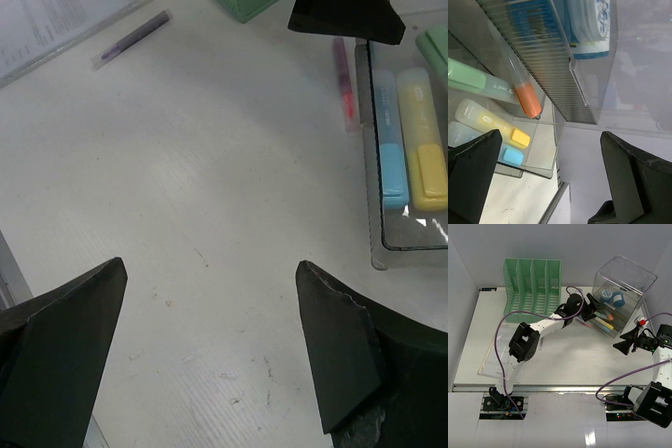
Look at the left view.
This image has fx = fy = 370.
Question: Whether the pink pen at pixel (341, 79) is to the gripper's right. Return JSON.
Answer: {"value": true}

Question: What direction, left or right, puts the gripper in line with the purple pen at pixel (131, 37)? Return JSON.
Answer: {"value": "left"}

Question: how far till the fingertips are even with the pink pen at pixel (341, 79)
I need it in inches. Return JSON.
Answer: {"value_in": 10.9}

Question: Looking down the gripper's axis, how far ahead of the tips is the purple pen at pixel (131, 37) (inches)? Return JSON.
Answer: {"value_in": 15.8}

